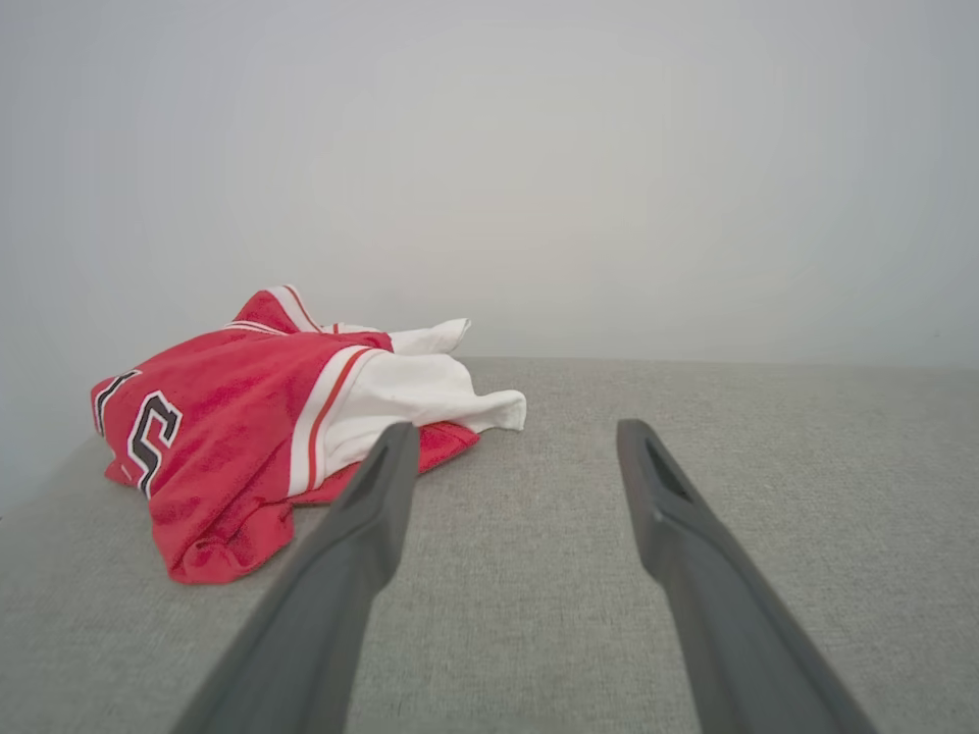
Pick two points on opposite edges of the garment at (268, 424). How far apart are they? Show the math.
Actual size ≈ 24.3 cm
Edge pixels: (141, 492), (467, 320)
Size in the image = √((467 − 141)² + (492 − 320)²) = 369 px
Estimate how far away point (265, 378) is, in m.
0.261
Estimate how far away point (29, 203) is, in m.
0.513
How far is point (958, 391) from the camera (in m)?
0.376
